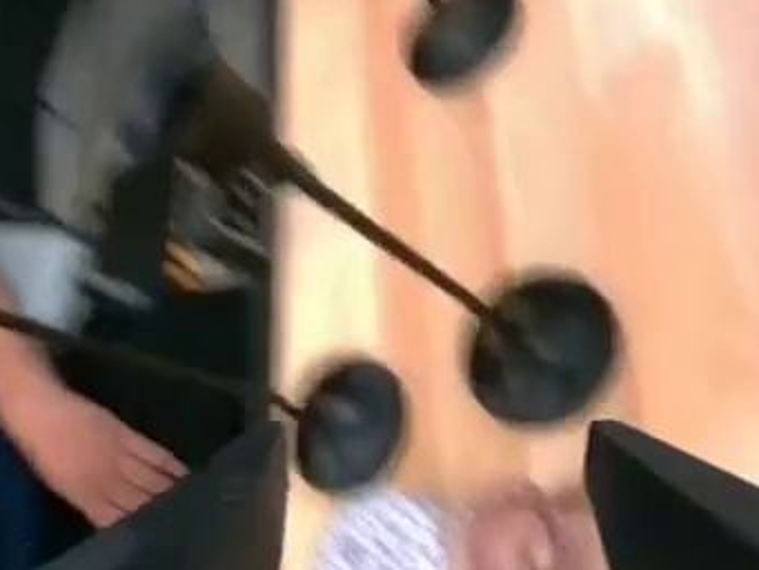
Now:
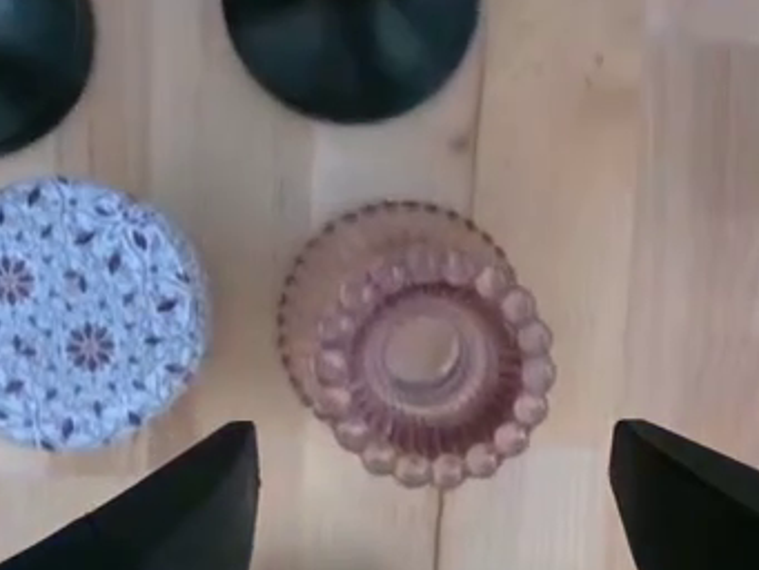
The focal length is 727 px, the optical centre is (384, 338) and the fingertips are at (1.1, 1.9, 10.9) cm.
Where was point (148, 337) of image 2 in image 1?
out of view
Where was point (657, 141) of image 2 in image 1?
out of view
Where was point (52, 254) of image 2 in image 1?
[375, 537]
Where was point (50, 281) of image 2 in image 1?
[373, 552]
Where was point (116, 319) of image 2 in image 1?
[404, 569]
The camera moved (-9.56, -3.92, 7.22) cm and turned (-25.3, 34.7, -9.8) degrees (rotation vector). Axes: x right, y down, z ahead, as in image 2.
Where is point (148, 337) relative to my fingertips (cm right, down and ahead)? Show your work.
Same point in image 1: out of view, so can't triangulate
Estimated depth ≈ 16.0 cm
Right of the camera = (x − centre x) × depth ÷ focal length = (148 − 384) × 16.0 ÷ 727 = -5.2 cm
Down from the camera = (y − centre y) × depth ÷ focal length = (337 − 338) × 16.0 ÷ 727 = 0.0 cm
From the fingertips = (right, down, depth) − fingertips = (-5.2, 0.0, 16.0) − (1.1, 1.9, 10.9) = (-6.3, -1.9, 5.1) cm
Between the fingers? no
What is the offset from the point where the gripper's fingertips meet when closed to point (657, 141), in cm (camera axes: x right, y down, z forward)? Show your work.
Same point in image 1: out of view, so can't triangulate
Estimated depth ≈ 20.0 cm
Right of the camera = (x − centre x) × depth ÷ focal length = (657 − 384) × 20.0 ÷ 727 = 7.5 cm
Down from the camera = (y − centre y) × depth ÷ focal length = (141 − 338) × 20.0 ÷ 727 = -5.4 cm
From the fingertips = (right, down, depth) − fingertips = (7.5, -5.4, 20.0) − (1.1, 1.9, 10.9) = (6.4, -7.3, 9.1) cm
Between the fingers? no
